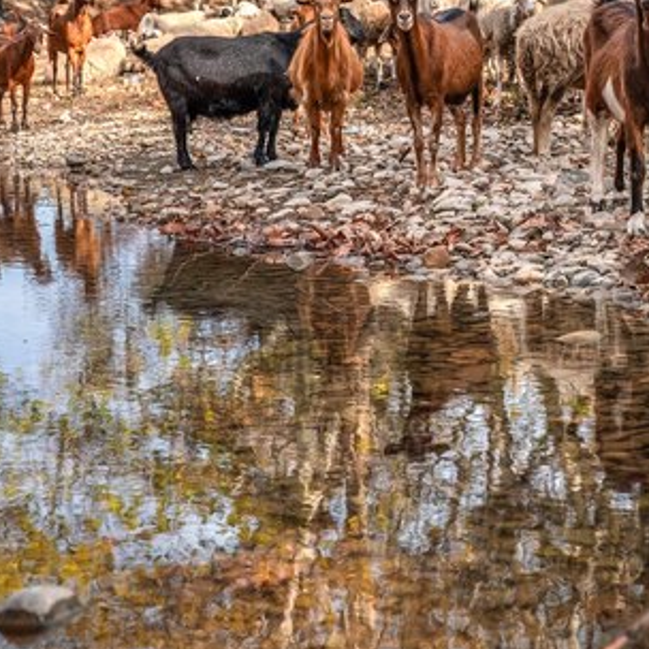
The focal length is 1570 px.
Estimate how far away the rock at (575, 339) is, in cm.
770.3
